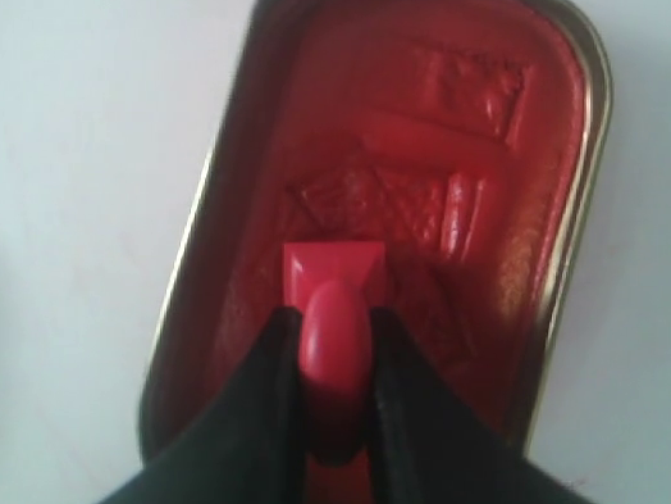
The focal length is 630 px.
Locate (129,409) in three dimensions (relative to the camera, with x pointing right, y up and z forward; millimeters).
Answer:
(-56, -43, 176)

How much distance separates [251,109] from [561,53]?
7.0 cm

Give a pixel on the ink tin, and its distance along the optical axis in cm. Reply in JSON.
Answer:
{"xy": [433, 155], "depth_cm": 14.5}

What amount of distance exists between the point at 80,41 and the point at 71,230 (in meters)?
0.05

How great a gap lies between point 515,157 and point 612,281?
0.05 m

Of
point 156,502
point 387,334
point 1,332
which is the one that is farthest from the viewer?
point 1,332

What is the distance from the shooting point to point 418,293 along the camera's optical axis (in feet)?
0.49

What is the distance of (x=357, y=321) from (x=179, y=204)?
7.9cm

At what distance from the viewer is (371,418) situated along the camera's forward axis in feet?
0.33

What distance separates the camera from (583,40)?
5.62 inches

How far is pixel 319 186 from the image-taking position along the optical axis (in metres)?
0.14

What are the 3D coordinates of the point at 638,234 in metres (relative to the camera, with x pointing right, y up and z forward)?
(0.077, 0.005, 0.163)

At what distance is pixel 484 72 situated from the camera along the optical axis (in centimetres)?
14.0

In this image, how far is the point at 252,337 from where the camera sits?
0.473 ft

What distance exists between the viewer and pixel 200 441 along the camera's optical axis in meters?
0.08

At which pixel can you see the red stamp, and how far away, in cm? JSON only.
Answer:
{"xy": [333, 290], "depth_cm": 10.6}

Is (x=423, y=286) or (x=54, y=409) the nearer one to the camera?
(x=423, y=286)

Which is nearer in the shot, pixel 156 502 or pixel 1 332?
pixel 156 502

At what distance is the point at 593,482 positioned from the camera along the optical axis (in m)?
0.18
